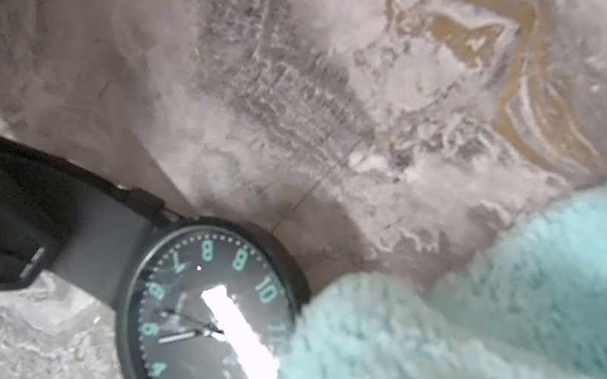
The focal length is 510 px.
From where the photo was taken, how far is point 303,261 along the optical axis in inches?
4.07

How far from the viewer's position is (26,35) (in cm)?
13.5

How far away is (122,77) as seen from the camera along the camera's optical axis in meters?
0.123

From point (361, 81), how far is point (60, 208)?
64 mm

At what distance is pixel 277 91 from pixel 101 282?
2.04 inches

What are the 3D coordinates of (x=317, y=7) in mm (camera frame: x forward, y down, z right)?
(107, -34, 3)

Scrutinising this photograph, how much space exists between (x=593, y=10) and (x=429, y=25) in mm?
28

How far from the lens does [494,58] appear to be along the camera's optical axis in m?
0.094

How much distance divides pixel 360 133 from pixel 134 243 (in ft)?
0.162

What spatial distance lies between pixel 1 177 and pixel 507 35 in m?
0.094

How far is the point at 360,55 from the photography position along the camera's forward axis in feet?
0.338

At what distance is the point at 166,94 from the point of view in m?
0.119

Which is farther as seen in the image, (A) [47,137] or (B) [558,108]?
(A) [47,137]

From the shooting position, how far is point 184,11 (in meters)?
0.119

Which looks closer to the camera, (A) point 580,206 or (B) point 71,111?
(A) point 580,206

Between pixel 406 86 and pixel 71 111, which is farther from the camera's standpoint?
pixel 71 111

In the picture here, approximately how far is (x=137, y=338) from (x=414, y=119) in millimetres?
67

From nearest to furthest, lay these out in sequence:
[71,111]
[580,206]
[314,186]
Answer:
[580,206] < [314,186] < [71,111]

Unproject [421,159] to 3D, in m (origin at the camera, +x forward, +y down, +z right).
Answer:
(0.097, -0.005, 0.023)

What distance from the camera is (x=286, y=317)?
9.3cm

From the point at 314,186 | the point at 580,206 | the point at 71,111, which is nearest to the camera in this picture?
the point at 580,206

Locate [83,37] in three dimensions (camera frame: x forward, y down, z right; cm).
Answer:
(12.8, -3.4, -5.3)

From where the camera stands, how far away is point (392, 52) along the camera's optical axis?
101 mm
